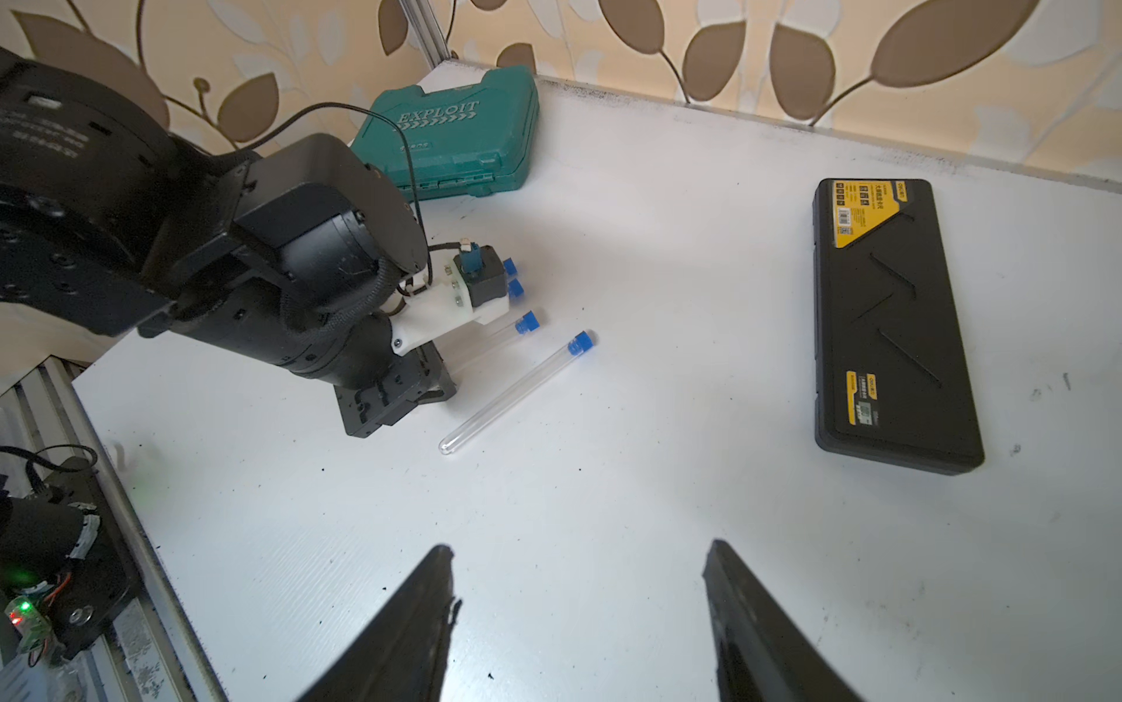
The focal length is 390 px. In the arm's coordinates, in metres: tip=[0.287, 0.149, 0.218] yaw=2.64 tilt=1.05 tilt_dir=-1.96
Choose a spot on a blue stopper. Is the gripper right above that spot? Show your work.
Blue stopper: pixel (527, 323)
Spot straight below the gripper: (630, 599)
Gap right in the picture ≈ -0.085 m
Gap up in the picture ≈ 0.220 m
Picture right, in the arm's axes = (cos(yaw), sin(yaw)) = (cos(2.64), sin(2.64)) = (-0.877, 0.481)
Picture up, in the arm's axes = (-sin(yaw), cos(yaw)) = (-0.481, -0.877)
Move = gap right × picture right + gap up × picture up = -0.085 × (-0.877, 0.481) + 0.220 × (-0.481, -0.877) = (-0.031, -0.234) m
New position = tip + move = (0.287, 0.149) + (-0.031, -0.234) = (0.256, -0.085) m
Distance to move = √((-0.031)² + (-0.234)²) = 0.236 m
Lined up (within 0.02 m)? 0.236 ≥ 0.02, so no
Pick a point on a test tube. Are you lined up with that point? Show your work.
Test tube: pixel (574, 349)
Spot straight below the gripper: (630, 599)
Gap right in the picture ≈ -0.037 m
Gap up in the picture ≈ 0.185 m
Picture right, in the arm's axes = (cos(yaw), sin(yaw)) = (cos(2.64), sin(2.64)) = (-0.877, 0.481)
Picture up, in the arm's axes = (-sin(yaw), cos(yaw)) = (-0.481, -0.877)
Move = gap right × picture right + gap up × picture up = -0.037 × (-0.877, 0.481) + 0.185 × (-0.481, -0.877) = (-0.057, -0.180) m
New position = tip + move = (0.287, 0.149) + (-0.057, -0.180) = (0.230, -0.031) m
Distance to move = √((-0.057)² + (-0.180)²) = 0.189 m
Lined up (within 0.02 m)? 0.189 ≥ 0.02, so no
